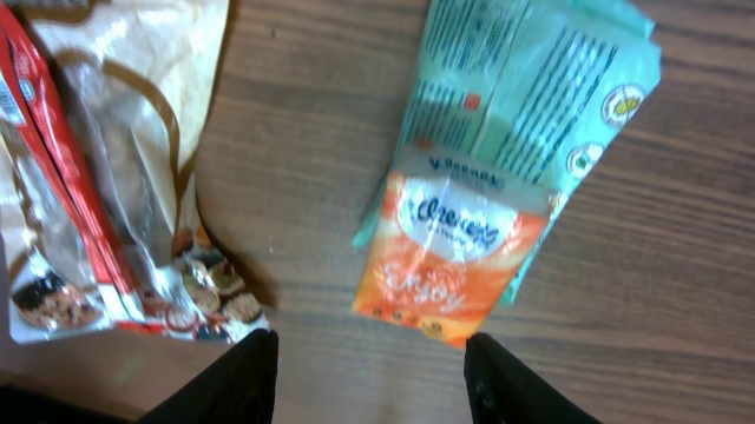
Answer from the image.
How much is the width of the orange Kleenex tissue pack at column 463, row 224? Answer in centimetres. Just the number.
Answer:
4.9
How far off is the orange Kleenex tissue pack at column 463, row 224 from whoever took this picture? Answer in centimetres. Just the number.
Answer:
12.2
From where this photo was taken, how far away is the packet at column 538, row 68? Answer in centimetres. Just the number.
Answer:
11.8
